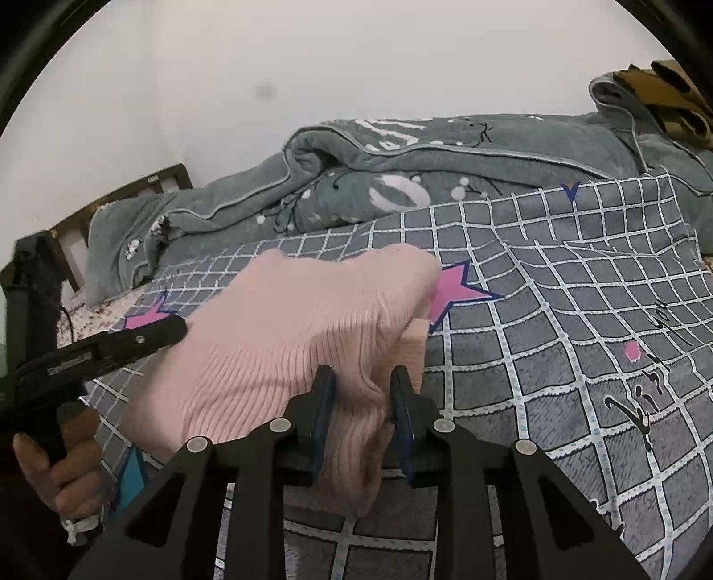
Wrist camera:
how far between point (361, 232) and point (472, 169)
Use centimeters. 19.8 cm.
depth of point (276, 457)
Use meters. 0.067 m.
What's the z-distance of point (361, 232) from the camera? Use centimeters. 39.1 cm.
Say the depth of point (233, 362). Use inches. 5.5 in.
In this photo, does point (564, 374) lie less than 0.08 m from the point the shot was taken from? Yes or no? No.
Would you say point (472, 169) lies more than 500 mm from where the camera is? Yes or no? No.
